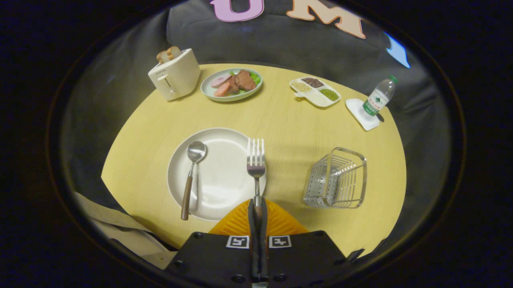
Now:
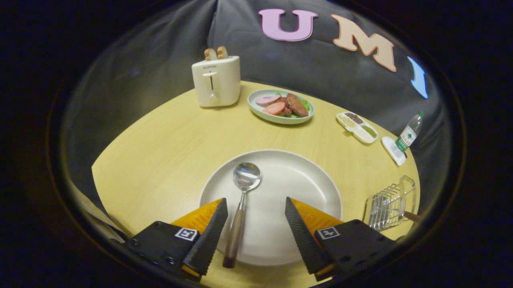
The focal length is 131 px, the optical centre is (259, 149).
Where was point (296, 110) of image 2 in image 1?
[242, 86]
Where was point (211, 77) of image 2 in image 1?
[164, 78]
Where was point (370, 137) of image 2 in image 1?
[327, 100]
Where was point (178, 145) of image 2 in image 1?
[155, 137]
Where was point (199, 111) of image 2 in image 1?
[167, 104]
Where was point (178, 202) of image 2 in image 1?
[161, 178]
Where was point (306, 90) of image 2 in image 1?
[267, 60]
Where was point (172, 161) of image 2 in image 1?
[153, 150]
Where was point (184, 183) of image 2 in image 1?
[162, 164]
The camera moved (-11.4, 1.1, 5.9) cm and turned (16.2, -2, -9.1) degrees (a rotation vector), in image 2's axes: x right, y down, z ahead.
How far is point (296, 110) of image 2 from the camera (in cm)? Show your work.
In image 1: (242, 86)
Lens distortion: too large to triangulate
Depth by eye ≈ 35.6 cm
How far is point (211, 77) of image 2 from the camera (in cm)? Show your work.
In image 1: (164, 78)
Lens distortion: too large to triangulate
Depth by eye ≈ 28.3 cm
